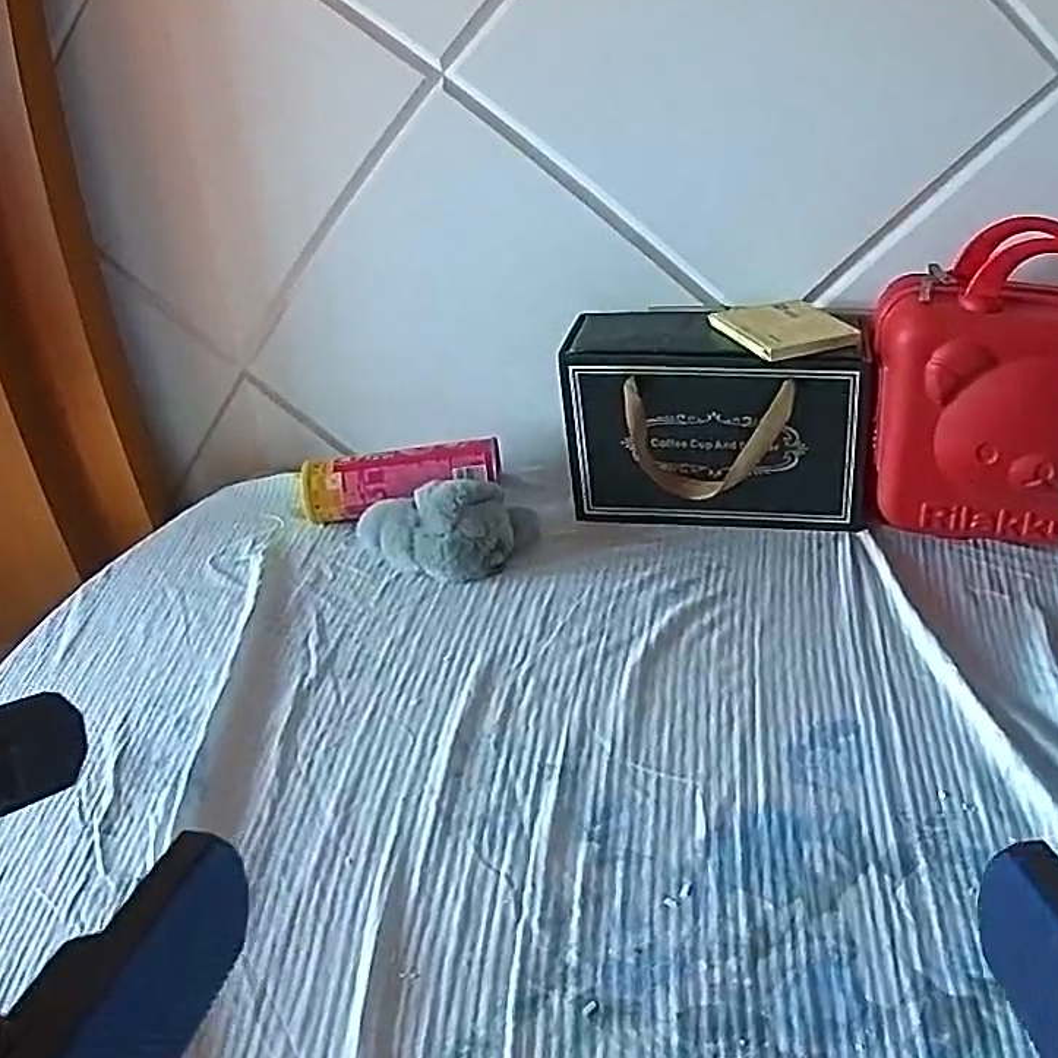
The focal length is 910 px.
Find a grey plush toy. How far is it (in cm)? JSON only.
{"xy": [455, 530], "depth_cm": 80.6}
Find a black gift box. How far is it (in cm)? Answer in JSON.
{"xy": [719, 447], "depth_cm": 81.9}
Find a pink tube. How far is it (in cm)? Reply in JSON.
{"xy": [404, 479], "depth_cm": 90.1}
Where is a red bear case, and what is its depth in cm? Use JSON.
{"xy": [997, 410], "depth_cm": 70.3}
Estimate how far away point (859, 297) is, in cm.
84.1
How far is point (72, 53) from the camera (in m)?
0.754
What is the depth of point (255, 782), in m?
0.648
